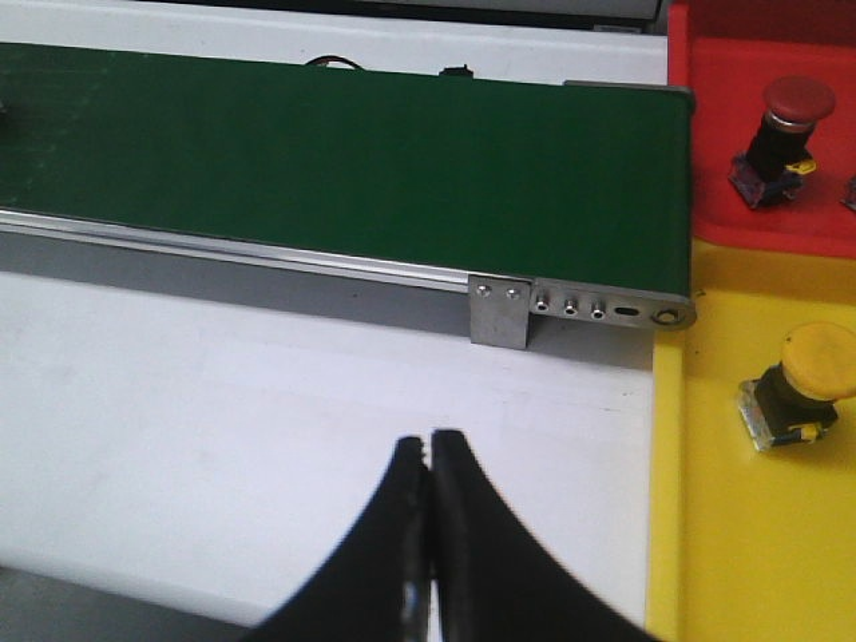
Input: How much further along its pointing direction must the tool tip go to reach the level of the red button near column 797, row 99?
Output: 11.7in
Input: wrist cam: the yellow tray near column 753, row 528 above or below the jaws' center line, how far
Output: 5.8in down
Input: How close are the fingertips to the yellow button near column 819, row 351, distance-wise?
Output: 9.7in
Input: Project the fingertip-to-yellow tray vector onto the approach axis: how long is it?
Output: 6.7in
Input: how far sideways is the red button near column 797, row 99 from the tool tip
Output: 8.1in right
Input: wrist camera vertical offset from the gripper's centerline to the red button near column 797, row 99
Output: 1.9in up
